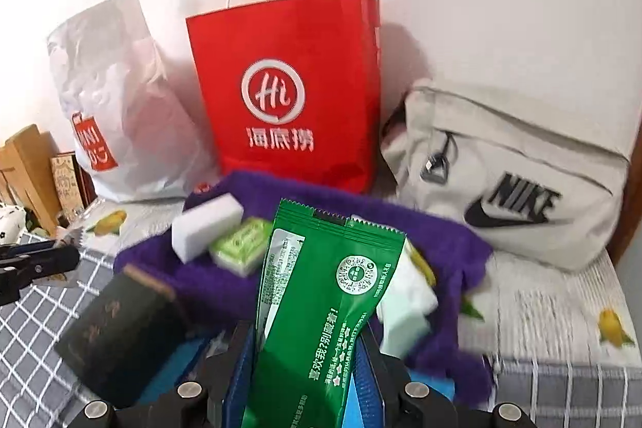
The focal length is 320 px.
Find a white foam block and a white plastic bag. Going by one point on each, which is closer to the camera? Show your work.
White foam block: at (200, 225), depth ~ 32.8 cm
White plastic bag: at (140, 149), depth ~ 38.9 cm
Comparison: 32.8 < 38.9
Closer to the camera: white foam block
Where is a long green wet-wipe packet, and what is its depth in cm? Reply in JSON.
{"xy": [328, 267], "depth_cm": 11.9}
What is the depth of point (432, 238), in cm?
34.1
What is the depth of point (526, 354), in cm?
24.3
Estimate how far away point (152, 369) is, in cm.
25.6
